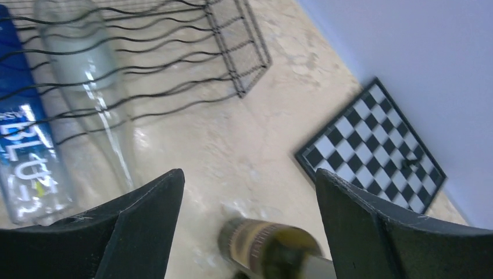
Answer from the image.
With the gripper as reference, the bottle seen at (82, 62) sits to the left.
To be level with the bottle seen at (82, 62), the gripper must still advance 24 cm.
